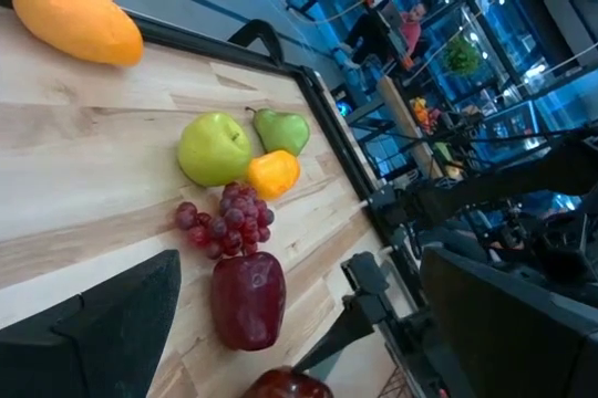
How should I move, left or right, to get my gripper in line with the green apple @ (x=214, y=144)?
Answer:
left
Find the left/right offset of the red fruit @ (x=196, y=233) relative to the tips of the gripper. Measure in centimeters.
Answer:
7.6 centimeters left
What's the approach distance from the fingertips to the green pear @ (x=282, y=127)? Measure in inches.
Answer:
roughly 16.5 inches
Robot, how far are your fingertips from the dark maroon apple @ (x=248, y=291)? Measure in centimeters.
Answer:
roughly 19.8 centimeters
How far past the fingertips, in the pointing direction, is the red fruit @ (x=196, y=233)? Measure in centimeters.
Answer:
roughly 20.1 centimeters
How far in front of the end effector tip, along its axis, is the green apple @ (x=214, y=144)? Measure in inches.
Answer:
roughly 10.2 inches
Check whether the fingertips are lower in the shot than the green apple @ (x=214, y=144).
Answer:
yes
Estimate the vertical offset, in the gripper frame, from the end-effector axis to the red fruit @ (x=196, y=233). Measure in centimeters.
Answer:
8.3 centimeters down
